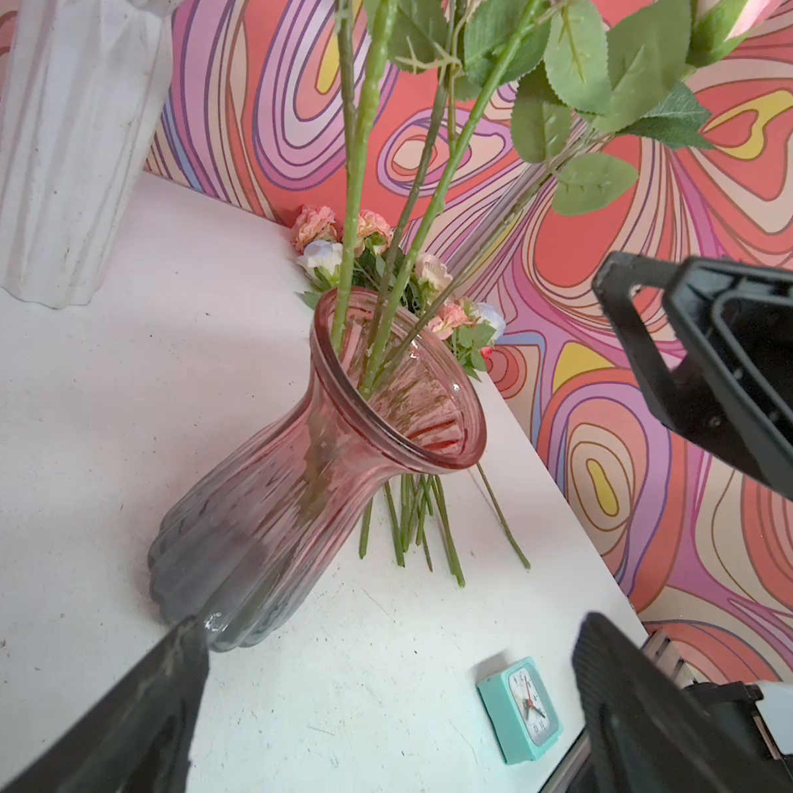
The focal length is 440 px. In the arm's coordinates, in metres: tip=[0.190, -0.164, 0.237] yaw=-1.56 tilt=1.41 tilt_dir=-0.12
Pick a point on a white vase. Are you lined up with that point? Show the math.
White vase: at (90, 59)
Going straight down, the gripper lands: below the picture
Error right in the picture ~ -0.180 m
Error up in the picture ~ 0.264 m
Picture right, in the arm's axes = (cos(yaw), sin(yaw)) = (cos(-1.56), sin(-1.56)) = (0.011, -1.000)
Picture up, in the arm's axes = (-sin(yaw), cos(yaw)) = (1.000, 0.011)
Move = error right * picture right + error up * picture up = -0.180 * (0.011, -1.000) + 0.264 * (1.000, 0.011) = (0.262, 0.183) m
New position = tip + move = (0.190, -0.164) + (0.262, 0.183) = (0.452, 0.019) m
Distance to move = sqrt(0.262**2 + 0.183**2) = 0.320 m
Lined up (within 0.02 m)? 0.320 >= 0.02, so no
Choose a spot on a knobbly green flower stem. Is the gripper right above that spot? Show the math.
Knobbly green flower stem: at (377, 59)
Going straight down, the gripper lands: below the picture
Error right in the picture ~ -0.058 m
Error up in the picture ~ 0.122 m
Picture right, in the arm's axes = (cos(yaw), sin(yaw)) = (cos(-1.56), sin(-1.56)) = (0.011, -1.000)
Picture up, in the arm's axes = (-sin(yaw), cos(yaw)) = (1.000, 0.011)
Move = error right * picture right + error up * picture up = -0.058 * (0.011, -1.000) + 0.122 * (1.000, 0.011) = (0.121, 0.059) m
New position = tip + move = (0.190, -0.164) + (0.121, 0.059) = (0.311, -0.105) m
Distance to move = sqrt(0.121**2 + 0.059**2) = 0.135 m
Lined up (within 0.02 m)? 0.135 >= 0.02, so no
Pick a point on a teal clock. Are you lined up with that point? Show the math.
Teal clock: at (513, 692)
Going straight down, the gripper lands: below the picture
Error right in the picture ~ 0.295 m
Error up in the picture ~ 0.108 m
Picture right, in the arm's axes = (cos(yaw), sin(yaw)) = (cos(-1.56), sin(-1.56)) = (0.011, -1.000)
Picture up, in the arm's axes = (-sin(yaw), cos(yaw)) = (1.000, 0.011)
Move = error right * picture right + error up * picture up = 0.295 * (0.011, -1.000) + 0.108 * (1.000, 0.011) = (0.111, -0.294) m
New position = tip + move = (0.190, -0.164) + (0.111, -0.294) = (0.301, -0.458) m
Distance to move = sqrt(0.111**2 + (-0.294)**2) = 0.314 m
Lined up (within 0.02 m)? 0.314 >= 0.02, so no
